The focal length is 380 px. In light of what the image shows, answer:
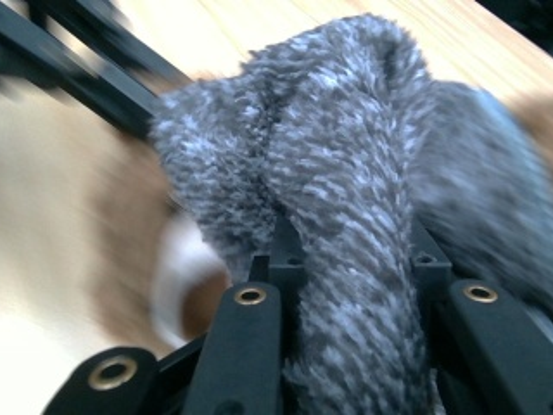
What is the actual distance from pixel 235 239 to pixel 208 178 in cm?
1.9

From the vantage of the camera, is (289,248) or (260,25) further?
(260,25)

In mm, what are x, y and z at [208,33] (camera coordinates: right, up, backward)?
(-63, 164, -360)

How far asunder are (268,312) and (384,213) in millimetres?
32

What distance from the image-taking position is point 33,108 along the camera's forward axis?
283 millimetres

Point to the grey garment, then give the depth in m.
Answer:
(343, 163), 0.084 m

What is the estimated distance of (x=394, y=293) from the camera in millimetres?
73

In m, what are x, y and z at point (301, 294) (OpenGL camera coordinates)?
(0.005, -0.018, -0.078)

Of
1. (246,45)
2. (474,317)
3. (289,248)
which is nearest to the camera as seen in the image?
(474,317)

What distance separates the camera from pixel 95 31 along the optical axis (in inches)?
6.55

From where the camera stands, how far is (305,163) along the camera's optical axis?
3.48 inches

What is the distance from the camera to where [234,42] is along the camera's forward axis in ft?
1.172

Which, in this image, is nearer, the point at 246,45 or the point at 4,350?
the point at 4,350

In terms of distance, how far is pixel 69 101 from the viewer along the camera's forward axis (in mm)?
291

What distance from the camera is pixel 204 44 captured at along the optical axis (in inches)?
13.80

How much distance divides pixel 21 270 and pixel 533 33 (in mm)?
2063

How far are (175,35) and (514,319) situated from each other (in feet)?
1.202

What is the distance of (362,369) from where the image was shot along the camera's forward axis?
0.220 feet
